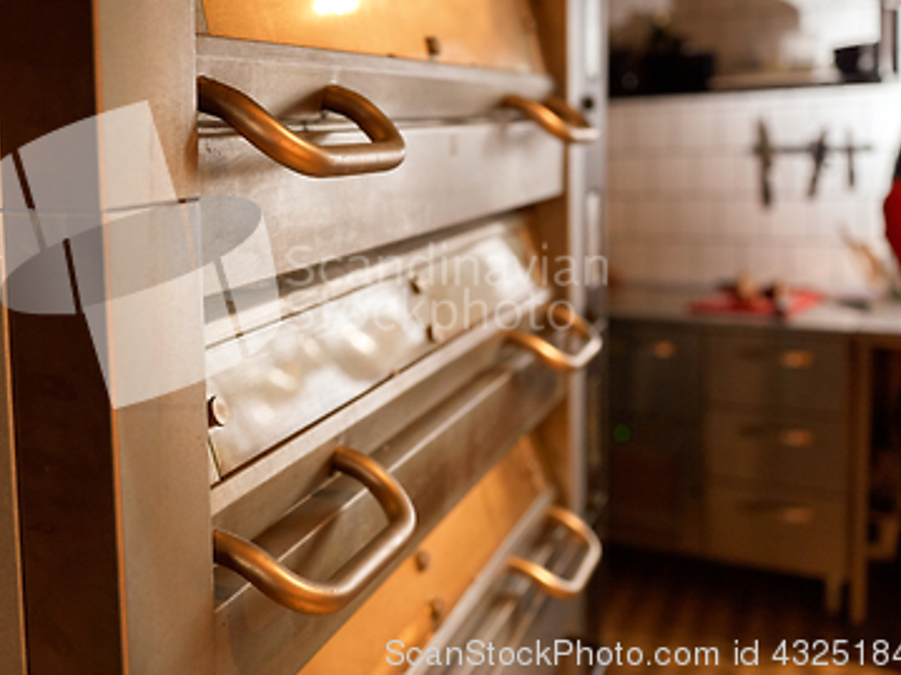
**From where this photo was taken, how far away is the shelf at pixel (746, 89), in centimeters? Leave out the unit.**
470.5

